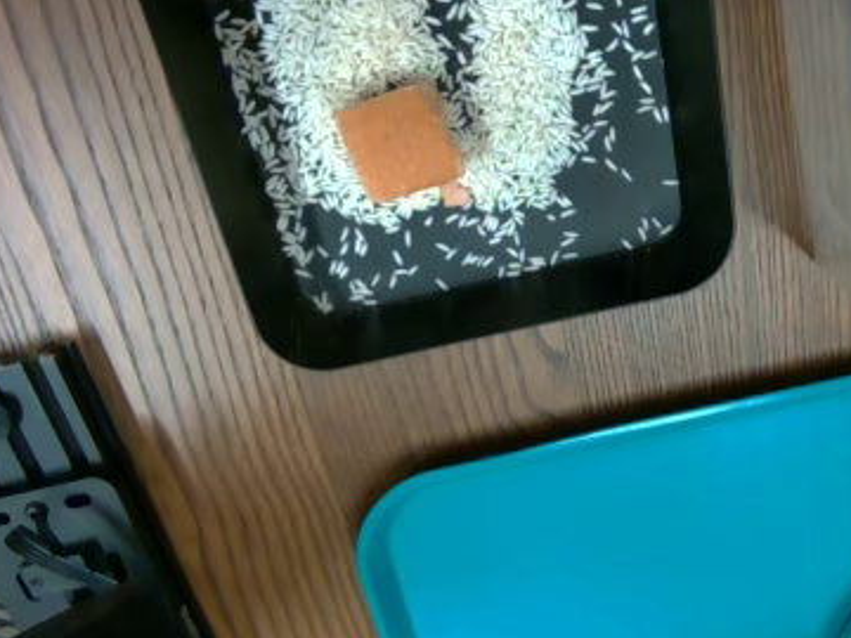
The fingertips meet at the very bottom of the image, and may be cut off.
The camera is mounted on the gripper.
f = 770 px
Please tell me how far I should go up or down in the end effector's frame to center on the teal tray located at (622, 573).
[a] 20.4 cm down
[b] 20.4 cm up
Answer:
[a]
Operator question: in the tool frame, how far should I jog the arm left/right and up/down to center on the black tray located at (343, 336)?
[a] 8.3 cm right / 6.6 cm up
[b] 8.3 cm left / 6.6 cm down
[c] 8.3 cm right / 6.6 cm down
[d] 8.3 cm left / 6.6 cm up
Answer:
[b]
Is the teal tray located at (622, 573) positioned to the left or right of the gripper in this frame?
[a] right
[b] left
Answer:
[a]
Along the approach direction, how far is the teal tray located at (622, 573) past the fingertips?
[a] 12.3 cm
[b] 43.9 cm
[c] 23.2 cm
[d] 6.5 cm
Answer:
[c]
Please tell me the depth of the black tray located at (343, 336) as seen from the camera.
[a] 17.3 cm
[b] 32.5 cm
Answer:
[b]
